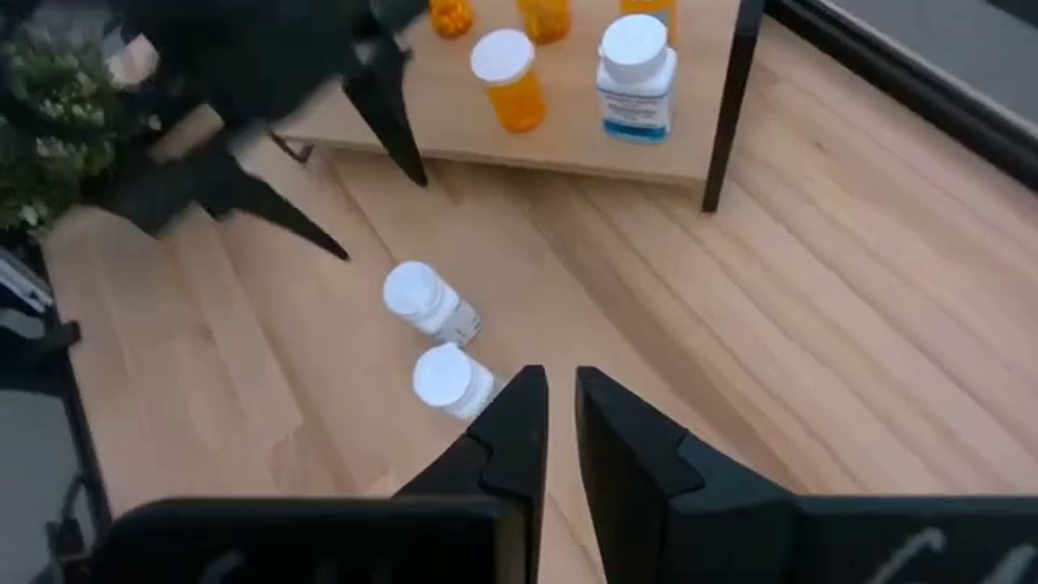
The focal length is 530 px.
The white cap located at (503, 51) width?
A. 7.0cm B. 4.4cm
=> B. 4.4cm
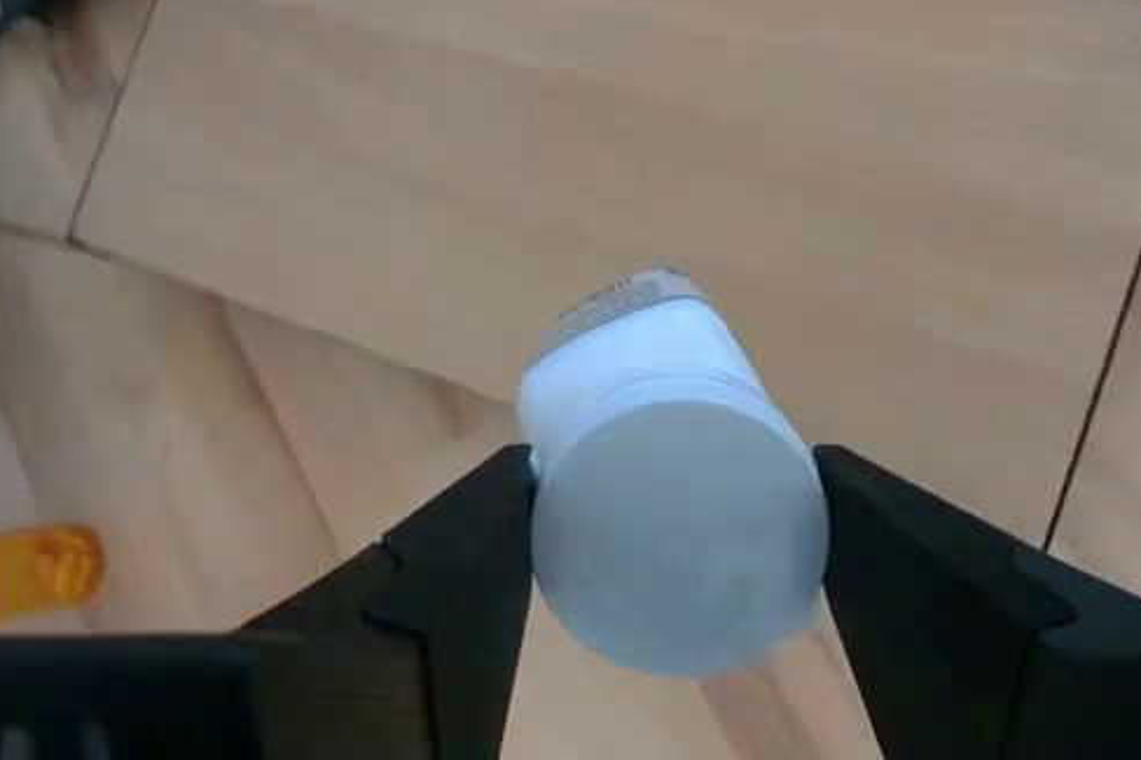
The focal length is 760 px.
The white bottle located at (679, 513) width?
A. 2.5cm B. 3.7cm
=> B. 3.7cm
